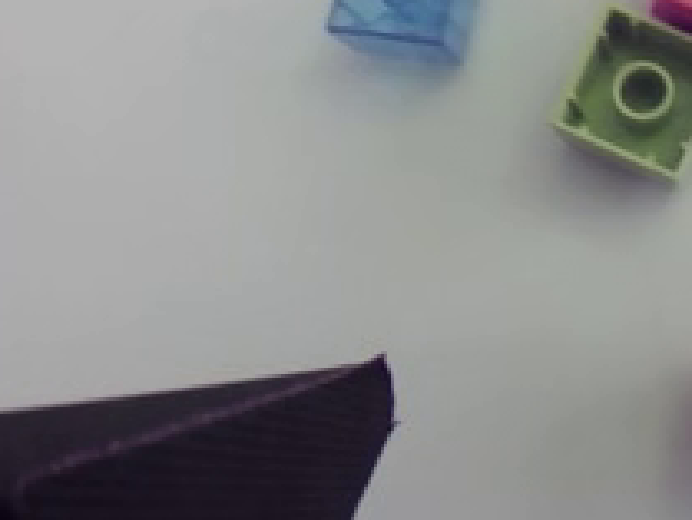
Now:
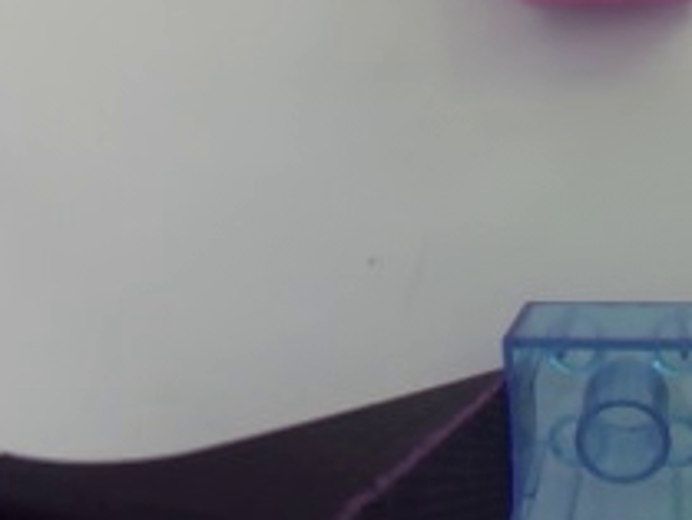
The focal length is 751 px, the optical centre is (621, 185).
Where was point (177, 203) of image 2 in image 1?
out of view
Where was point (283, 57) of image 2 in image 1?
out of view
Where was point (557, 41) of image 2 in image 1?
out of view
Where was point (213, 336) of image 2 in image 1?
out of view
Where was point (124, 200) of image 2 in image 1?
out of view
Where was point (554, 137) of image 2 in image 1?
out of view
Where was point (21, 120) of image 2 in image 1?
out of view
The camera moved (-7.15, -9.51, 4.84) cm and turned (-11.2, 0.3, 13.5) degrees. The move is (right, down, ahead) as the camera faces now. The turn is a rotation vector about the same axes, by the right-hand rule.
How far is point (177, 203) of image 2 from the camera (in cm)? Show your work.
Same point in image 1: out of view, so can't triangulate
Depth ≈ 13.9 cm
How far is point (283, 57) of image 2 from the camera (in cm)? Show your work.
Same point in image 1: out of view, so can't triangulate
Depth ≈ 13.5 cm
